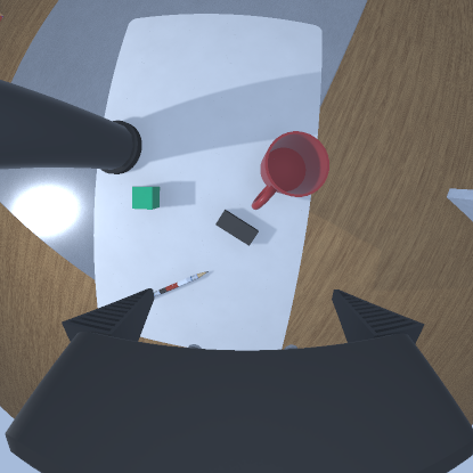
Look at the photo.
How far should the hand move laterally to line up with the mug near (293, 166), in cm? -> Probably 7.6 centimetres right.
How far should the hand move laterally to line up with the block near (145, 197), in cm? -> Probably 14.6 centimetres left.
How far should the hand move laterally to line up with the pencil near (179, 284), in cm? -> Probably 10.6 centimetres left.
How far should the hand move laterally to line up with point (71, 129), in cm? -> Probably 17.3 centimetres left.
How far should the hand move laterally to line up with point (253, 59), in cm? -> Probably 1.6 centimetres right.
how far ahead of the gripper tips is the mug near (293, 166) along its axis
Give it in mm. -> Looks like 252 millimetres.
